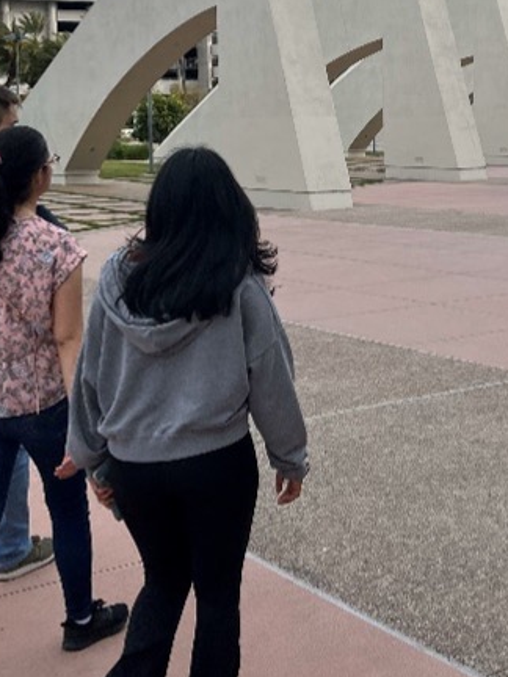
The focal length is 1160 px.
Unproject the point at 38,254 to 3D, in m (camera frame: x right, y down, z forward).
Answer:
(-0.63, -0.25, 3.50)

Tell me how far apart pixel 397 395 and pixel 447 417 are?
1.99 feet

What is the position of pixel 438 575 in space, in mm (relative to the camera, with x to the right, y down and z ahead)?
(668, 846, 4290)

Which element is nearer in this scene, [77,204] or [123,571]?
[123,571]

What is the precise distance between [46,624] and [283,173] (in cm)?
1693

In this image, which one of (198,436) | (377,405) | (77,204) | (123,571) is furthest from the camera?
(77,204)

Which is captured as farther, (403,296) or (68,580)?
(403,296)

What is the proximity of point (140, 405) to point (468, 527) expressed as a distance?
2.22 meters

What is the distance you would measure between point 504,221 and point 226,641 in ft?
50.4

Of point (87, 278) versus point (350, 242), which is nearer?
point (87, 278)

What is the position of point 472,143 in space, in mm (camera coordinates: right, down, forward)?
(5386, -4787, 28002)

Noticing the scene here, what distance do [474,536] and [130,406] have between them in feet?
7.02

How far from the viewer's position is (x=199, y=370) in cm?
287

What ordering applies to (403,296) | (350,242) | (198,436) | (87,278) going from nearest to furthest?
1. (198,436)
2. (403,296)
3. (87,278)
4. (350,242)

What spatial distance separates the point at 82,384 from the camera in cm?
308

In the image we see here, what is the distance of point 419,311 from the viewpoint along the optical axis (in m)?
9.99

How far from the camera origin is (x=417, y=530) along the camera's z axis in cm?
474

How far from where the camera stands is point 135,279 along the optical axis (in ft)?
9.39

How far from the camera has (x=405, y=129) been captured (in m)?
28.6

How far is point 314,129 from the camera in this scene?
20116 mm

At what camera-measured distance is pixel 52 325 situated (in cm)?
355

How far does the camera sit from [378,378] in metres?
7.50

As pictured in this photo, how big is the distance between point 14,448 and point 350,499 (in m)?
1.94
